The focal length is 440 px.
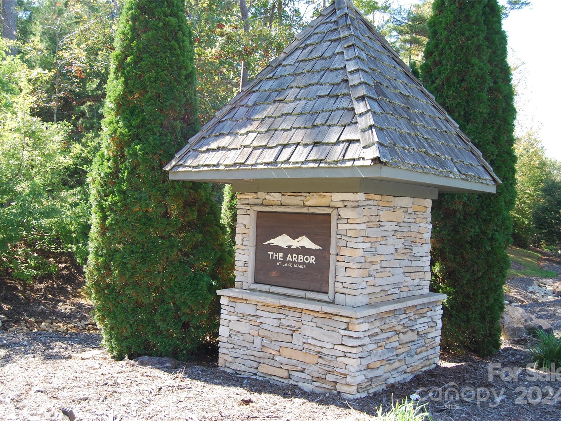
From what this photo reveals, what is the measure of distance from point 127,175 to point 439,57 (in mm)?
5047

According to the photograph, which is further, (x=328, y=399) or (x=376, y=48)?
(x=376, y=48)

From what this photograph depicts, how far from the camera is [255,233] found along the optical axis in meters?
5.20

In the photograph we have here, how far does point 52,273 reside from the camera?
29.7 ft

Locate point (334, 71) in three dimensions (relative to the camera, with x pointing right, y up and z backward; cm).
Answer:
(60, 155, -489)

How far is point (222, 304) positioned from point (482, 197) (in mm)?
4167

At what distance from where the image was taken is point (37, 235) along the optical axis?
8.75m

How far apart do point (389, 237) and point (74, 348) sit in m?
4.53

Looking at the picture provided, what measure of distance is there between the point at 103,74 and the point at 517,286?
617 inches

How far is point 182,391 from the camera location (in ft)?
14.3

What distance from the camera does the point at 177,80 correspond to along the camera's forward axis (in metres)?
5.83

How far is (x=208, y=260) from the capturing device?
230 inches

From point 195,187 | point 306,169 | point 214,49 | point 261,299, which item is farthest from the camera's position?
point 214,49

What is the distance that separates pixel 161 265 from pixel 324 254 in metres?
2.18

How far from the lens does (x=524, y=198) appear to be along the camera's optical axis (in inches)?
883

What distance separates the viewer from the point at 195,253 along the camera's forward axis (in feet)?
18.9

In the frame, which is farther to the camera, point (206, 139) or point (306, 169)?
point (206, 139)

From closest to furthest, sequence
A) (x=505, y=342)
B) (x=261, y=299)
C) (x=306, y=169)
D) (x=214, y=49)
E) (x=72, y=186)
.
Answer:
(x=306, y=169) < (x=261, y=299) < (x=505, y=342) < (x=214, y=49) < (x=72, y=186)

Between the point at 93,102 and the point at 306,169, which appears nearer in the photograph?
the point at 306,169

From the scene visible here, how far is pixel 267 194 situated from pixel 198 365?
2310 millimetres

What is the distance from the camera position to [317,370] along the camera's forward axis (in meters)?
4.61

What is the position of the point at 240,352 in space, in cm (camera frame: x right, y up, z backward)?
(-47, -168, -520)

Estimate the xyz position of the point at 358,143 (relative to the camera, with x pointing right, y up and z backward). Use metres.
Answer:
(0.69, 0.60, -3.93)
